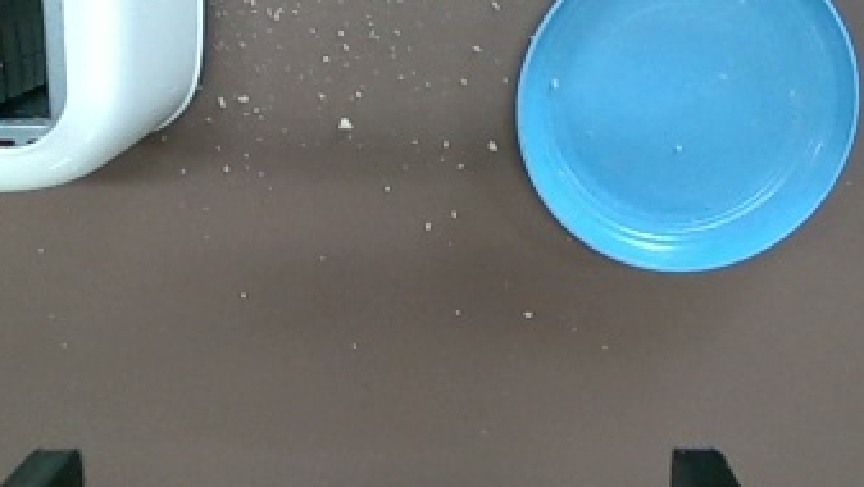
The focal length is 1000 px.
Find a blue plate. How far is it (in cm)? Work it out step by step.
Location: (688, 73)
Edges: (519, 102), (857, 102)
Size in the image = 857 - 519 = 338 px
Actual size: about 19.7 cm
Depth = focal length * actual size / size in the image = 1000 * 19.7 / 338 = 58.3 cm
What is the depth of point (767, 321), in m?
0.620
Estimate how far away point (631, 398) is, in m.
0.628
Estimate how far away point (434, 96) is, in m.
0.592
